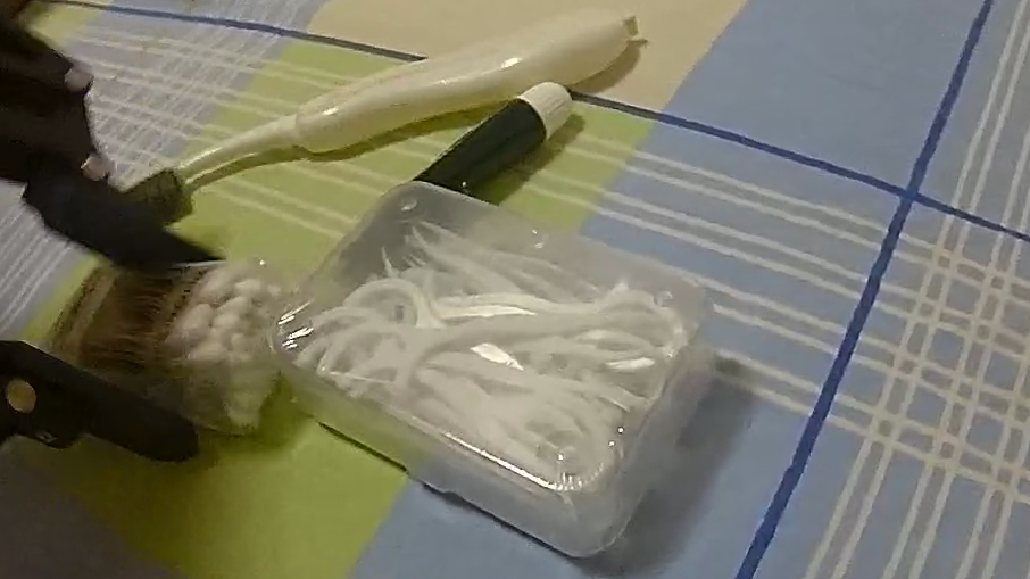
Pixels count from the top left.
Is the cotton swab pack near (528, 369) too wide to fit between gripper fingers that open to 12 cm? Reply YES or NO.

NO.

In this photo, which way must the white cap near (547, 97) travel vertically to reach the cotton swab pack: up or down?

Down.

